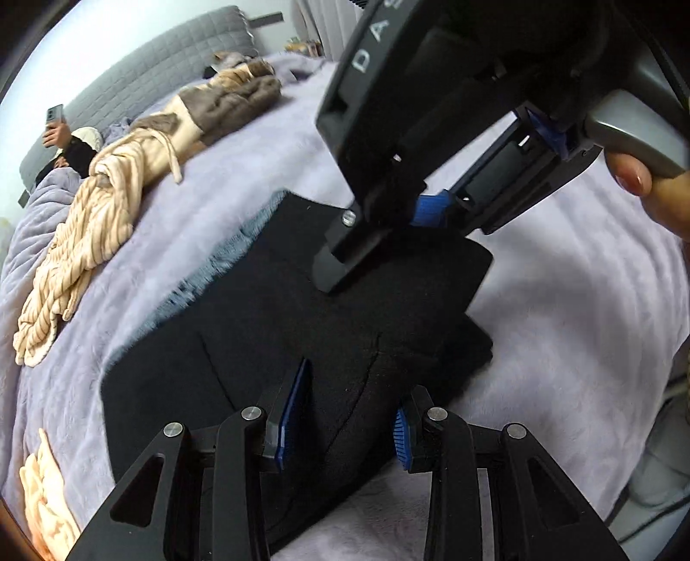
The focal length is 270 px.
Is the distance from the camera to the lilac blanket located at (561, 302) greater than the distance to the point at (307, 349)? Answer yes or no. yes
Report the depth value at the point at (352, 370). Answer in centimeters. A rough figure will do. 11 cm
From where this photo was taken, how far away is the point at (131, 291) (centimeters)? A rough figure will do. 25 cm
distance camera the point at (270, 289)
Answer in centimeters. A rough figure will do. 15 cm
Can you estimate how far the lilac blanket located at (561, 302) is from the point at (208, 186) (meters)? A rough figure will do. 0.42 m
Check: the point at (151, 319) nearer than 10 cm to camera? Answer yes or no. no
